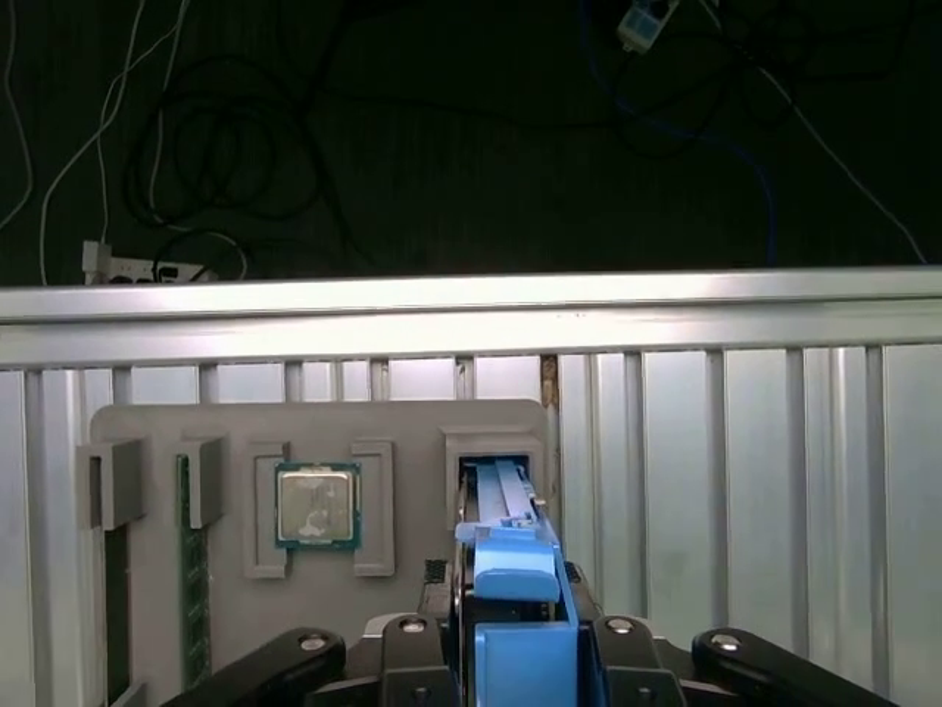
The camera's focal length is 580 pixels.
<question>What's the actual width across the processor chip, in m?</question>
<answer>I'd estimate 0.036 metres.</answer>
<question>Which one is deeper in the image, the grey holder tray or the disk?</question>
<answer>The grey holder tray is deeper.</answer>
<question>How far from the processor chip near (317, 505) is the grey holder tray near (222, 427), in m?</question>
<answer>approx 0.056 metres</answer>
